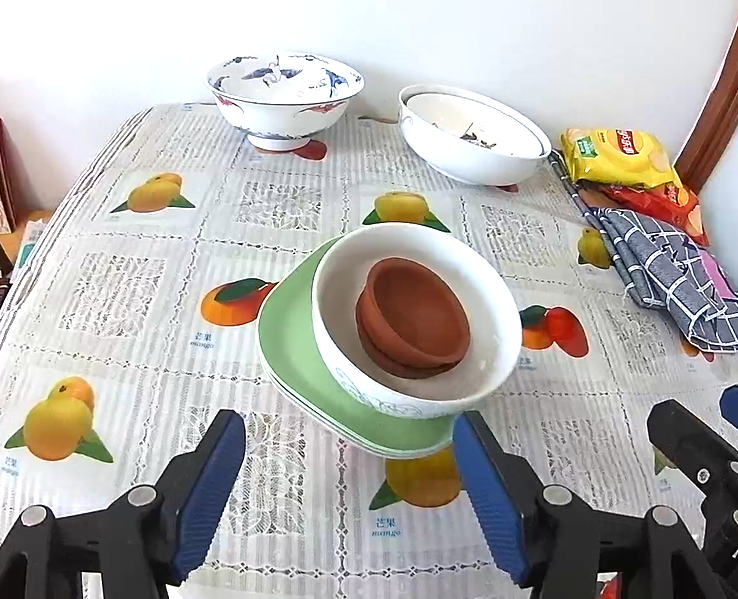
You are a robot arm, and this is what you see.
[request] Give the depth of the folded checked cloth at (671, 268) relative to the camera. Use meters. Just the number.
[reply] 0.341
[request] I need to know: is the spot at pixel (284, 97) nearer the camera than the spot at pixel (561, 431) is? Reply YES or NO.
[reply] NO
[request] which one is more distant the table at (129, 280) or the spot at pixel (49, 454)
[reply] table at (129, 280)
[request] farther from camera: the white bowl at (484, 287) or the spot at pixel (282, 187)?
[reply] spot at pixel (282, 187)
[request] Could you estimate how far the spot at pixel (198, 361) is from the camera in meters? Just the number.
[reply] 0.248
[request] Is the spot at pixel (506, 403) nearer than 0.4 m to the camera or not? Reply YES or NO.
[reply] YES
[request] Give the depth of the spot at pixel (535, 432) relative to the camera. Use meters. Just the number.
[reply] 0.260
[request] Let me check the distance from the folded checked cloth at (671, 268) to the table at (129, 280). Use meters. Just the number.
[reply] 0.527
